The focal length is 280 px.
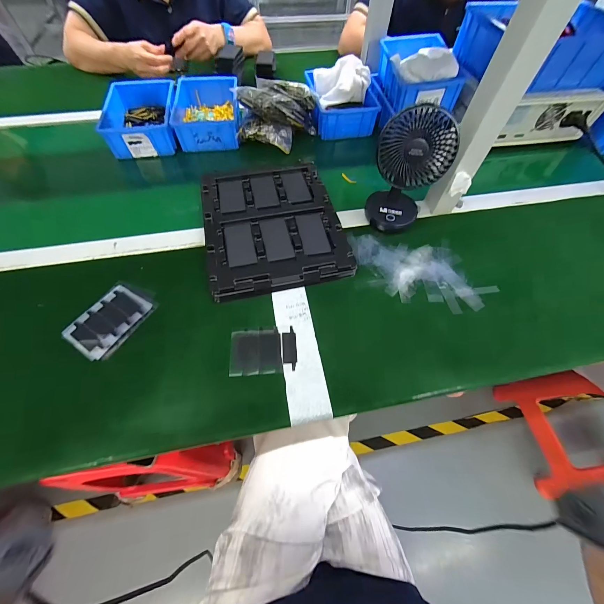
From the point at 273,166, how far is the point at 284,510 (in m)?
0.653

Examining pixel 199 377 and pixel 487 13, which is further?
pixel 487 13

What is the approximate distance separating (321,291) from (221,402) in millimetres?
207

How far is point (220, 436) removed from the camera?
321mm

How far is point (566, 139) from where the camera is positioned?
2.205 ft

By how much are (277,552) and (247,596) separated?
5.6 cm

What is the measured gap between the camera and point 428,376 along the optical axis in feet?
1.189

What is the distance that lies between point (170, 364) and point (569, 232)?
693mm

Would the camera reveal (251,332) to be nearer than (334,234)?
Yes

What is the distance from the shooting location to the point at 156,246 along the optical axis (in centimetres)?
46.9

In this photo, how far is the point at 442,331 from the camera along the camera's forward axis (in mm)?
391

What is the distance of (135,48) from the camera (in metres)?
0.701

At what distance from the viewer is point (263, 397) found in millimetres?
344

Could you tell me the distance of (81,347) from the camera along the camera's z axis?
1.203 feet

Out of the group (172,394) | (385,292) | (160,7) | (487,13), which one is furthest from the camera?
(160,7)

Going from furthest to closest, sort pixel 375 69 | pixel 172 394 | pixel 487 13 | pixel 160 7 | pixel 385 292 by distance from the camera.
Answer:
pixel 160 7 → pixel 375 69 → pixel 487 13 → pixel 385 292 → pixel 172 394

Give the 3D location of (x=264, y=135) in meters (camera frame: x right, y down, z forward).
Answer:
(-0.079, -0.355, 0.590)

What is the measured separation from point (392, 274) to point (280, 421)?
10.92 inches

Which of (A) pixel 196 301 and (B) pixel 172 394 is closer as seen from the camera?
(B) pixel 172 394

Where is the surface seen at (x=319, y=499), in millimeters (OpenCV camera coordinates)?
(26, 293, 411)

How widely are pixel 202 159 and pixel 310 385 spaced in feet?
1.857

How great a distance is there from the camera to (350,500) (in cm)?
44.9

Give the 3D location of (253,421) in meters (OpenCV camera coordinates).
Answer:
(-0.058, 0.143, 0.332)
